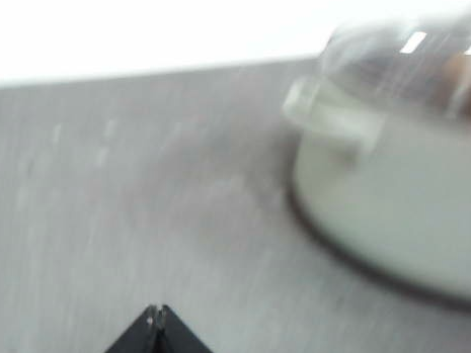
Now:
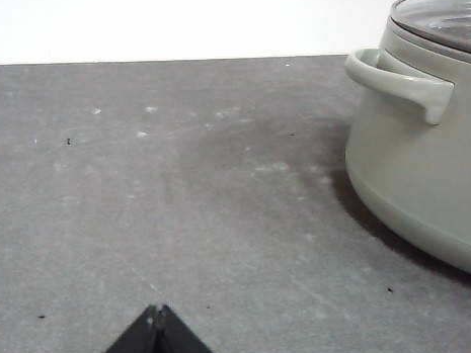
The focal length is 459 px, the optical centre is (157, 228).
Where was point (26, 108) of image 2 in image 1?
out of view
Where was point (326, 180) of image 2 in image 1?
[281, 193]
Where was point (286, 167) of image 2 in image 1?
[243, 181]
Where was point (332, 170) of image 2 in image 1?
[286, 182]
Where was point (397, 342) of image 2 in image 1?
[348, 349]
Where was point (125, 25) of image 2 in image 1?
[79, 42]
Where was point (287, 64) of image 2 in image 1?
[239, 74]
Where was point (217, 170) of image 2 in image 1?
[177, 188]
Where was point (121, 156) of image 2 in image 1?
[83, 179]
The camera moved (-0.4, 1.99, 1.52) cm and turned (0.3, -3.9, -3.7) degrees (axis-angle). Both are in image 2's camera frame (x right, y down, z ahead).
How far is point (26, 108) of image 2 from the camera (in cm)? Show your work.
In image 1: out of view, so can't triangulate
Depth by eye ≈ 55.4 cm
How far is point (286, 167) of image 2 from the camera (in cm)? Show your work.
In image 1: (243, 181)
Lens distortion: small
Corrected for the turn = (243, 181) rotated by (-0.3, 3.9, 3.7) degrees = (279, 189)
Parallax in y = 189 - 167 = 22 px
Pixels from centre = 189 - 228 = -39 px
Depth = (focal length × move down - pixels from centre × move ahead) / parallax = (459 × 1.99 - (-39) × 1.52) / 22 = (913.41 - (-59.28)) / 22 = 972.69 / 22 = 44.2 cm
